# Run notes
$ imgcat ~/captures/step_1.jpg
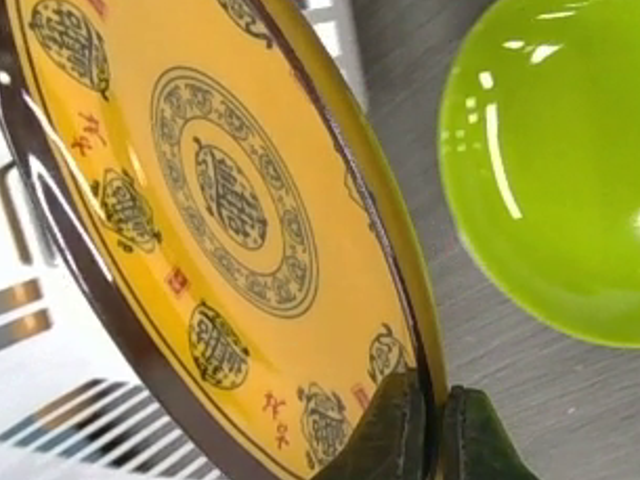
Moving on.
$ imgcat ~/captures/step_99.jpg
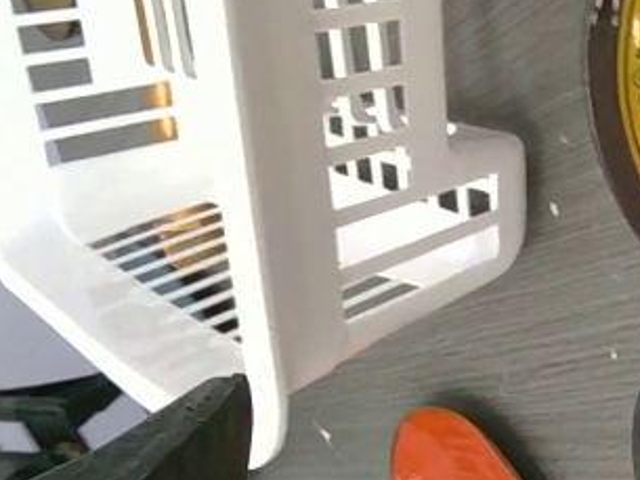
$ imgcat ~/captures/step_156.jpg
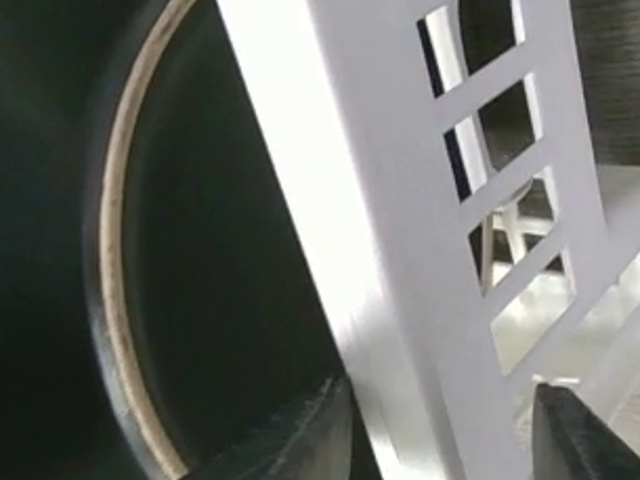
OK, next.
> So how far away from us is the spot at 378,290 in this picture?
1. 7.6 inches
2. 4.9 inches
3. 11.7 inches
2
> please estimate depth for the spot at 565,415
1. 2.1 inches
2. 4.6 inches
2
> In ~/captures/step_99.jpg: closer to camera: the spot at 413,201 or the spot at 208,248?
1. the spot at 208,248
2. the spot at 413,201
2
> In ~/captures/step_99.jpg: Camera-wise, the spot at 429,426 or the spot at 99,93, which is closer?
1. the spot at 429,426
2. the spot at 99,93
1
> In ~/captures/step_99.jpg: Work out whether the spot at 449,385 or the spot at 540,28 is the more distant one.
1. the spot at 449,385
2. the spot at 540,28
1
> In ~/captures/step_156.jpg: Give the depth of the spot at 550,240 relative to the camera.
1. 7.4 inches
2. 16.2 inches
1
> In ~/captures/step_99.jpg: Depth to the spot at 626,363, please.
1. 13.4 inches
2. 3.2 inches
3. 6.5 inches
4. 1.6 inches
1
